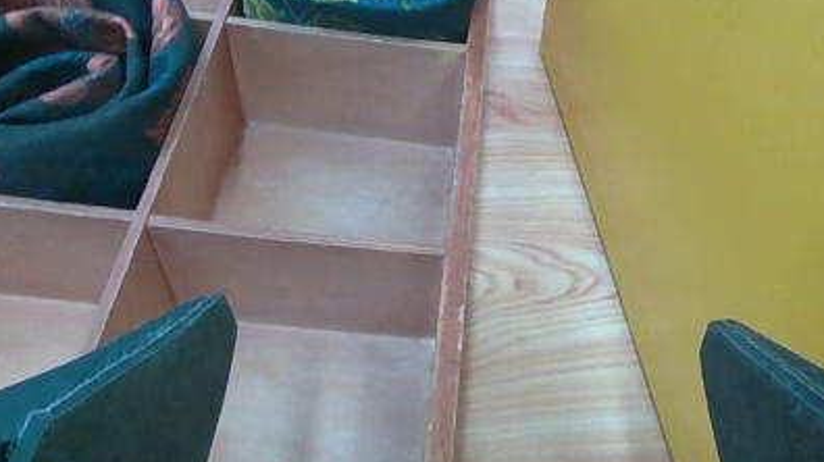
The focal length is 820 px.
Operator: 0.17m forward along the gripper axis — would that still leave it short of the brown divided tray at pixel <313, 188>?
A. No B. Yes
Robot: A.
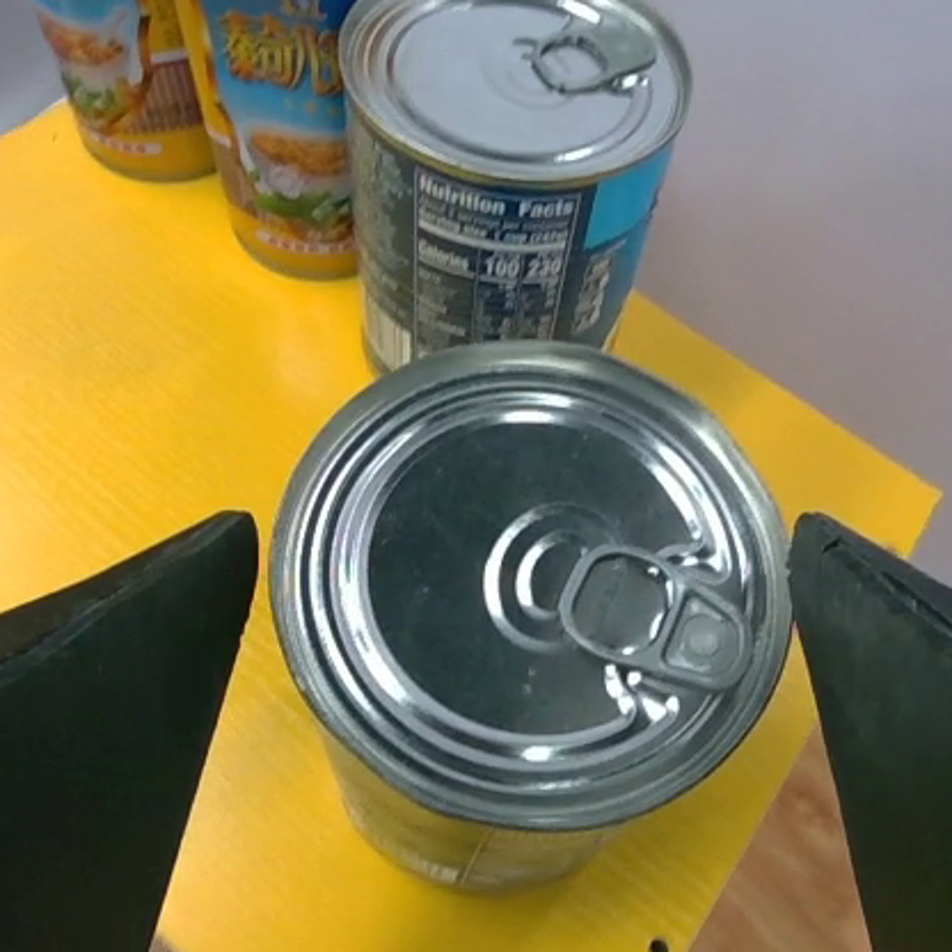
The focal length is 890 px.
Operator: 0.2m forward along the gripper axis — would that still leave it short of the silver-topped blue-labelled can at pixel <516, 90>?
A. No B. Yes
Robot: A.
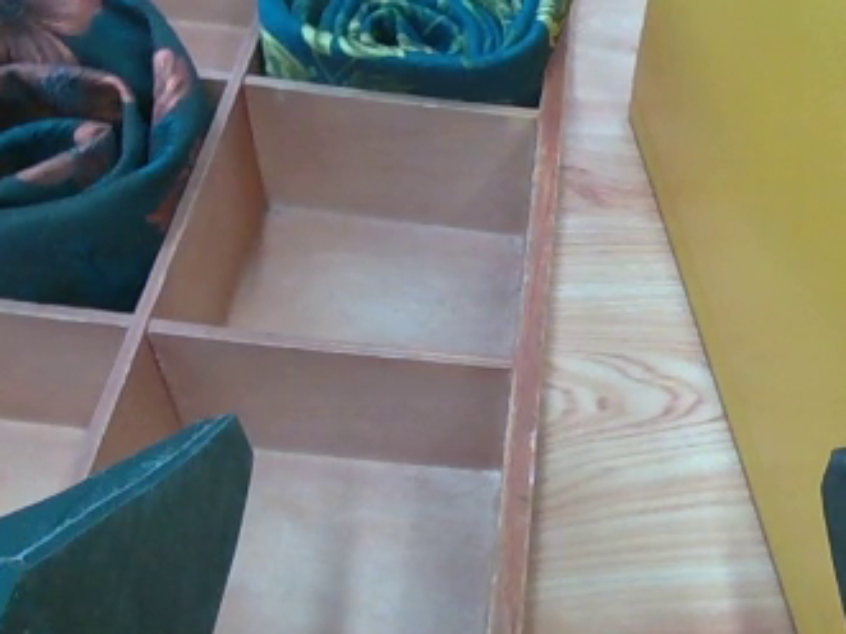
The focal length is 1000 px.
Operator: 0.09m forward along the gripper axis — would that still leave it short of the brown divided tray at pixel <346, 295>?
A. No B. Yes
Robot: B.
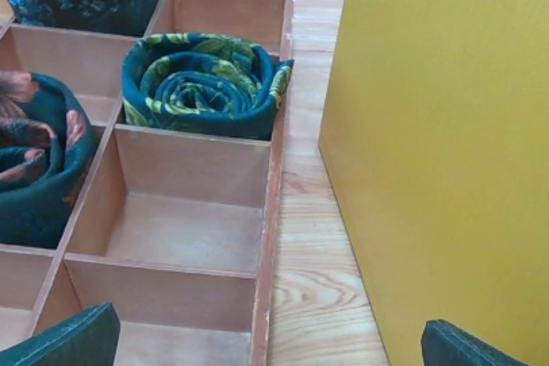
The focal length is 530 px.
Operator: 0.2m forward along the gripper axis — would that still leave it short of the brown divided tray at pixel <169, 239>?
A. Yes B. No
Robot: B.
